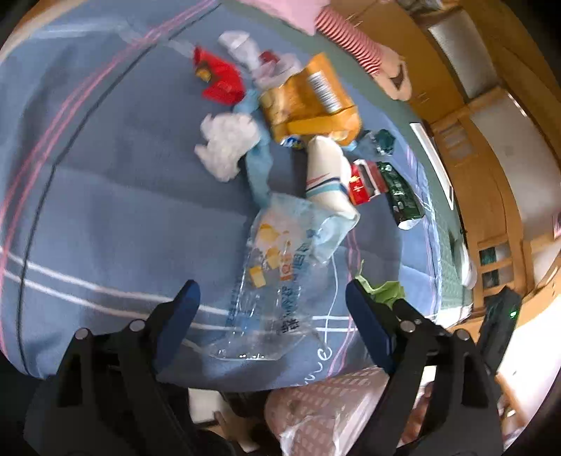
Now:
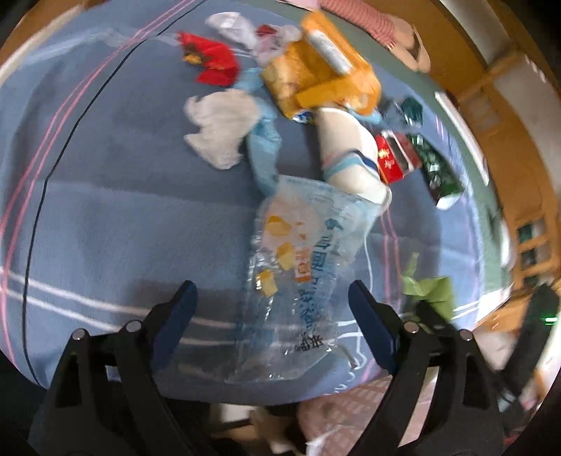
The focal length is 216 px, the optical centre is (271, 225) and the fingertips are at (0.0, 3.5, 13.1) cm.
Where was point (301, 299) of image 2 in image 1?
[284, 293]
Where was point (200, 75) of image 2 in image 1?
[207, 90]
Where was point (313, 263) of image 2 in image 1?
[294, 263]
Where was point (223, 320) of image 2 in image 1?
[218, 307]
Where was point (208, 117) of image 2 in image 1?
[216, 135]
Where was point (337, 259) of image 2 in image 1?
[313, 261]
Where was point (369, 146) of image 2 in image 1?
[346, 174]
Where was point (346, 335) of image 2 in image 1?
[317, 327]
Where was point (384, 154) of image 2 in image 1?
[354, 180]
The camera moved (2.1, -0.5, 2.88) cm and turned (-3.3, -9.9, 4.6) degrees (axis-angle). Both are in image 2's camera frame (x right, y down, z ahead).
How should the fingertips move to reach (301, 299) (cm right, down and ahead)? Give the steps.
Match in image 1: (284, 293)
Lens distortion: too large to triangulate
Depth: about 13.5 cm
Right of the camera: about 2.0 cm
Down from the camera: about 4.8 cm
Offset = (right, down, depth) - fingertips = (2.0, 4.8, 13.5) - (0.0, 3.5, 13.1) = (2.0, 1.3, 0.4) cm
Would closing now pinch that exact spot? maybe
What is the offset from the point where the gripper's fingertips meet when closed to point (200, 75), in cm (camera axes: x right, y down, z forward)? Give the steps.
Match in image 1: (207, 90)
Lens distortion: large, but it mostly cancels out here
Corrected for the turn = (207, 90) rotated by (3.3, 9.9, -4.6) degrees = (233, 82)
Disparity in x = 233 - 200 = 33 px
Pixels from centre = 233 - 271 = -38 px
Depth = (focal length * move right - pixels from centre * move ahead) / disparity = (216 * 2.1 - (-38) * 2.88) / 33 = (453.6 - (-109.44)) / 33 = 563.04 / 33 = 17.1 cm
Right of the camera: about -7.3 cm
Down from the camera: about -15.3 cm
Offset = (right, down, depth) - fingertips = (-7.3, -15.3, 17.1) - (0.0, 3.5, 13.1) = (-7.3, -18.8, 4.0) cm
Would closing now pinch that exact spot? no
